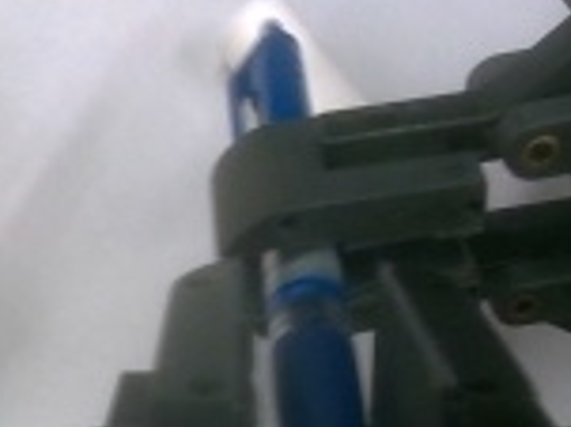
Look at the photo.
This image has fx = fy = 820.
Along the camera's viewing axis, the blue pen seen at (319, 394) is 86 mm out.
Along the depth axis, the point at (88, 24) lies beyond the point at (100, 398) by 49 mm.
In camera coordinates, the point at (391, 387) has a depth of 87 mm.
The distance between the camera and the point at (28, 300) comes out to 192 mm.
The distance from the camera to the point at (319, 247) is 106 mm.
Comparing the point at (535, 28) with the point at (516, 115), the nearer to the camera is the point at (516, 115).
